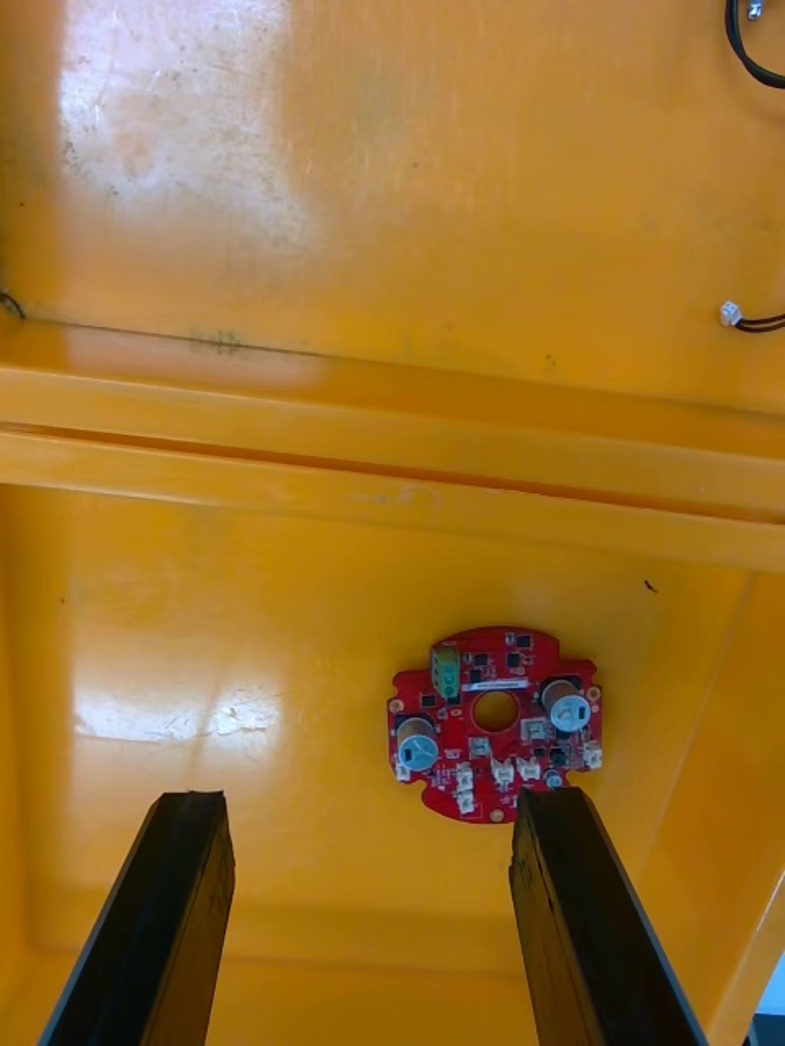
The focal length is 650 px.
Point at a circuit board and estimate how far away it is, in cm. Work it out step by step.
Position in the image: (496, 719)
Endpoints: (388, 724), (601, 724)
Size in the image = 601 - 388 = 213 px
Real size ≈ 9.2 cm
Depth = focal length * real size / size in the image = 650 * 9.2 / 213 = 28.1 cm
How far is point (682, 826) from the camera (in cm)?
29.6
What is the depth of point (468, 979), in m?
0.338
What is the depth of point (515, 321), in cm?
22.7
